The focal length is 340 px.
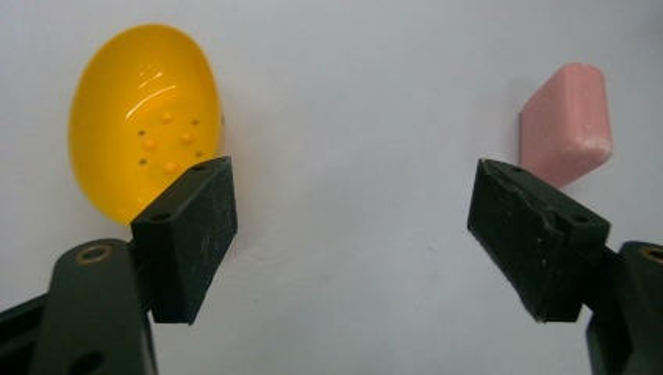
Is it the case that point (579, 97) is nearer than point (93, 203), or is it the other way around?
point (93, 203)

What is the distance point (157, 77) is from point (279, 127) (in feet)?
0.269

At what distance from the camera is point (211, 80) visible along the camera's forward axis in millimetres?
190

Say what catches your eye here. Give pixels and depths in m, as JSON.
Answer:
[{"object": "pink block", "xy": [569, 124], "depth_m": 0.205}, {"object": "yellow bowl", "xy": [144, 130], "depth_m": 0.203}]

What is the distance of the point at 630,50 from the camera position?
1.046 ft

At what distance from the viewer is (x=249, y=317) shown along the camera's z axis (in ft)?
0.609

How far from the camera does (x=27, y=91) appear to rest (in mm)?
235

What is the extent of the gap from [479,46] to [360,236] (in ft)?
0.706

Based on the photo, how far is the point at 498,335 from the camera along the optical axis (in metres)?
0.195

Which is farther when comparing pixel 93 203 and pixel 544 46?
pixel 544 46

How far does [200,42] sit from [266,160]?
0.122m

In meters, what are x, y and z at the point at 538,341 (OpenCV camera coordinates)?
(0.120, 0.089, 0.196)

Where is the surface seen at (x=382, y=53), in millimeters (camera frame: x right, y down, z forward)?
(43, -113, 286)

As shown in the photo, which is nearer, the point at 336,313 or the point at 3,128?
the point at 336,313

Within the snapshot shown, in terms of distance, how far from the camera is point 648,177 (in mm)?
257

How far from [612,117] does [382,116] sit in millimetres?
197

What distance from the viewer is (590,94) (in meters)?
0.214

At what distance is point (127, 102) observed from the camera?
0.200 m
